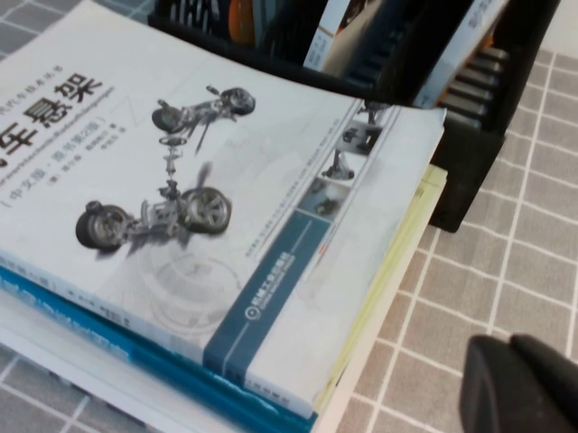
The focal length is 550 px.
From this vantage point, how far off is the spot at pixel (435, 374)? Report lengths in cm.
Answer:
32.3
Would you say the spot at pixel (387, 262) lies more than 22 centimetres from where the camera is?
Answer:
yes
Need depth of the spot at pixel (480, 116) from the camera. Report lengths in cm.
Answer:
47.1
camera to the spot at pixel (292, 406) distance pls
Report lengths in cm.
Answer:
22.9
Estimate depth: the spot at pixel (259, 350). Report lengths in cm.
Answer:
23.6
